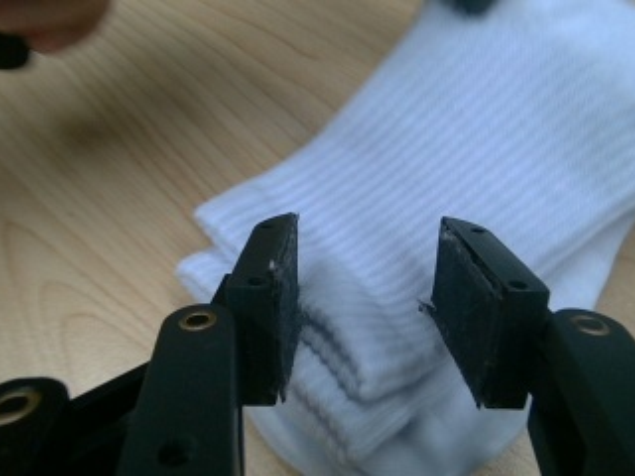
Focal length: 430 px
distance camera to the ribbed sock cuffs at pixel column 360, row 357	8.9 cm
d_depth(the point at column 219, row 121, the point at column 505, row 185)	6.1 cm
the point at column 562, row 137/the point at column 253, row 288 farther from lens	the point at column 562, row 137
the point at column 405, row 100 depth	12.4 cm
the point at column 417, row 433 range from camera	9.2 cm
depth of the point at column 374, row 292	10.6 cm
